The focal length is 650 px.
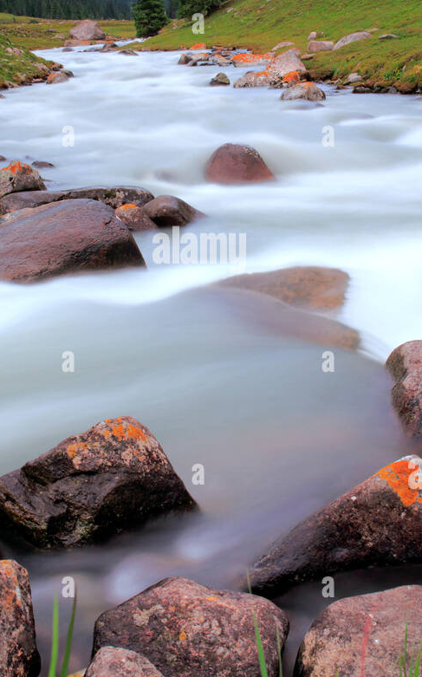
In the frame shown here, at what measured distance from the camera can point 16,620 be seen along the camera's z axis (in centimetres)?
363

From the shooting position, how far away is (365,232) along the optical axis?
482 inches

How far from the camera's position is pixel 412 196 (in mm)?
14507

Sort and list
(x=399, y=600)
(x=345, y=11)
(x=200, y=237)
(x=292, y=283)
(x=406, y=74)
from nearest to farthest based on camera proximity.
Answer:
1. (x=399, y=600)
2. (x=292, y=283)
3. (x=200, y=237)
4. (x=406, y=74)
5. (x=345, y=11)

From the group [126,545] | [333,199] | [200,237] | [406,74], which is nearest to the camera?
[126,545]

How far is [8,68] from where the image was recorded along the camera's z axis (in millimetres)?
34948

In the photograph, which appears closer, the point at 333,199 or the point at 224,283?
the point at 224,283

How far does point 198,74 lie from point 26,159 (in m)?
22.0

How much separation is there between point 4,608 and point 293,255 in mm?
8432

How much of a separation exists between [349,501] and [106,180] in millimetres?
13307

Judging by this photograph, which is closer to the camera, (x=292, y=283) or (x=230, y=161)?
(x=292, y=283)

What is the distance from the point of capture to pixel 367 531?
4.36 m

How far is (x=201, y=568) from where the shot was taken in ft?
15.3

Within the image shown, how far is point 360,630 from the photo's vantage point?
3502 millimetres

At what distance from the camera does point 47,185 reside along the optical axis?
616 inches

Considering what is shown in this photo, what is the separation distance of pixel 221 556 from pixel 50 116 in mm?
24037

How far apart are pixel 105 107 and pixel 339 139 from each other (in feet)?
41.3

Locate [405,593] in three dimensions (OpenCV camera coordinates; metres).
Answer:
(1.08, 1.41, 3.75)

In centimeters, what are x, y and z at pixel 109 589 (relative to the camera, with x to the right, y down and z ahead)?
(-67, 165, 443)

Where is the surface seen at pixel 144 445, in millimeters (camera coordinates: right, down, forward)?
(-496, 785, 4882)

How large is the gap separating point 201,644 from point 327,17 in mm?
48641

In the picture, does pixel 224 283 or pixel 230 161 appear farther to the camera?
pixel 230 161

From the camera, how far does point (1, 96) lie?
2964 cm
